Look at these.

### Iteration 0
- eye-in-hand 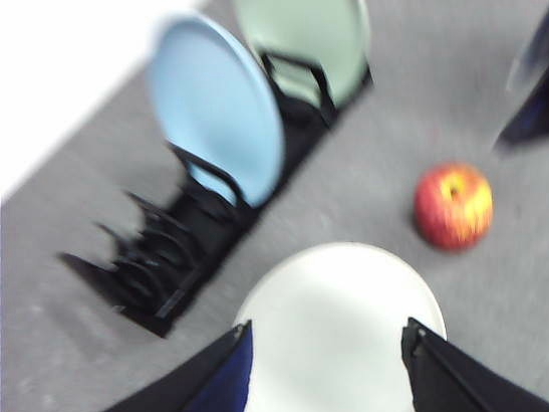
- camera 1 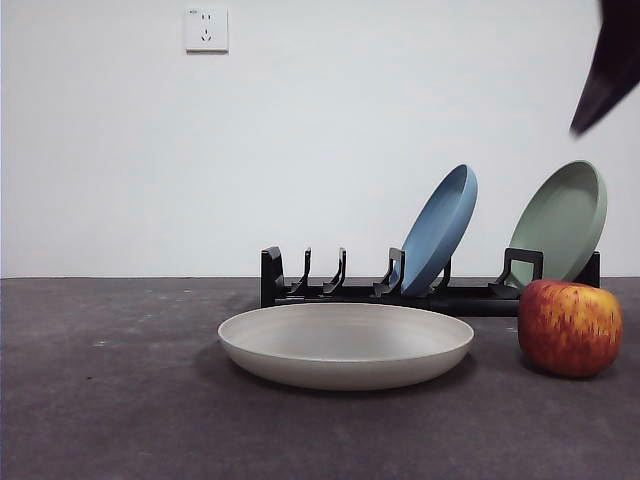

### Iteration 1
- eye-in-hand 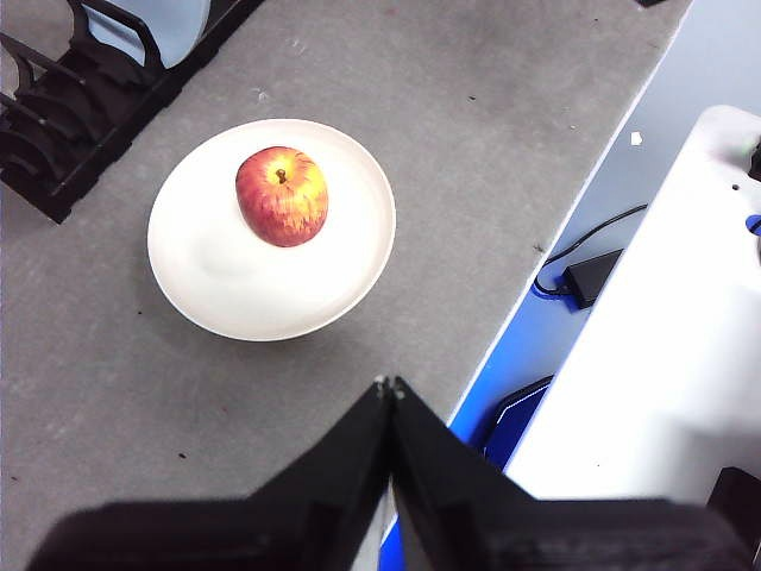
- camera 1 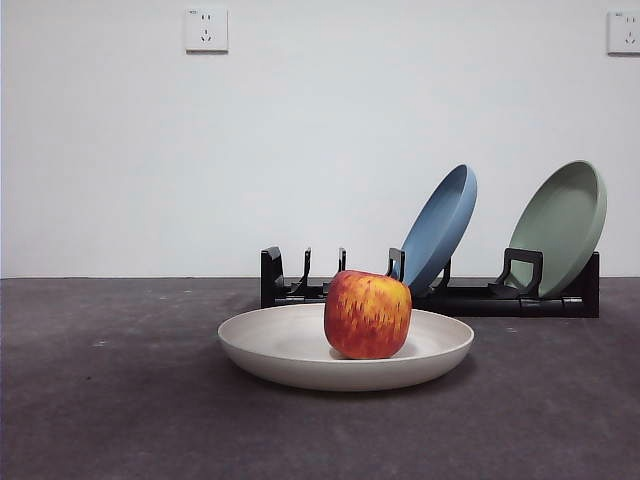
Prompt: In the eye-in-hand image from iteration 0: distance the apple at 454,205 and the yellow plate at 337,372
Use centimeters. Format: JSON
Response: {"value_cm": 18.3}

